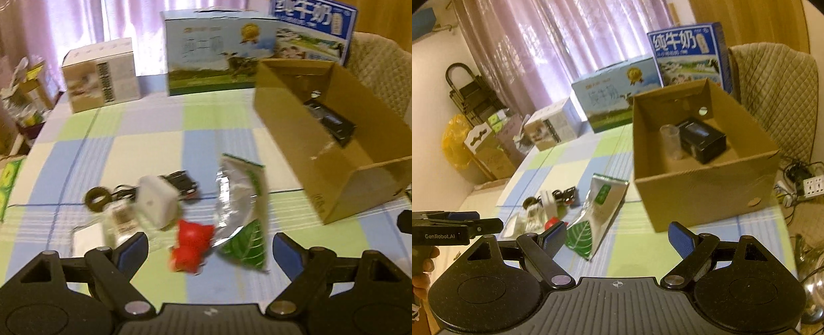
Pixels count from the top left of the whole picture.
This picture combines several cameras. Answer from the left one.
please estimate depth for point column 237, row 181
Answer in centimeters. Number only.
37.4
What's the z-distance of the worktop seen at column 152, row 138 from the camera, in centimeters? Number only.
49.9
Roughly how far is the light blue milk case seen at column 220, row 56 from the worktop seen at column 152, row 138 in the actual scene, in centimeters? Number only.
26.1
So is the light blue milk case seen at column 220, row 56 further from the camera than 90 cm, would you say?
no
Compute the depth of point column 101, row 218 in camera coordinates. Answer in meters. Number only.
0.366
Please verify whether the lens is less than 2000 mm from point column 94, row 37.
yes
